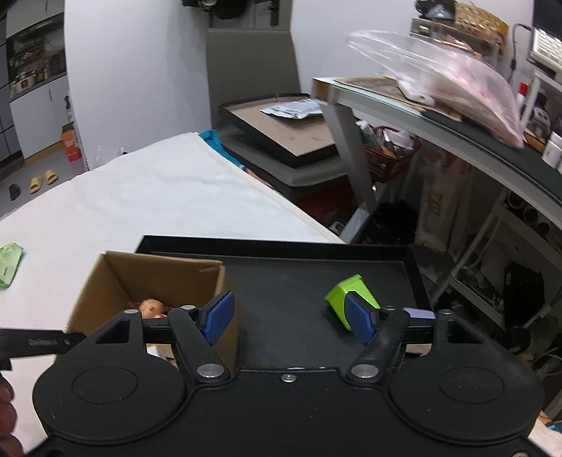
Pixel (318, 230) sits 41.5 centimeters from the camera.
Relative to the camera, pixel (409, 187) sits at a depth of 77.7 centimeters.
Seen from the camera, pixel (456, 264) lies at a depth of 57.3 centimeters.
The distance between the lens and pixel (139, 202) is 45.6 centimeters.
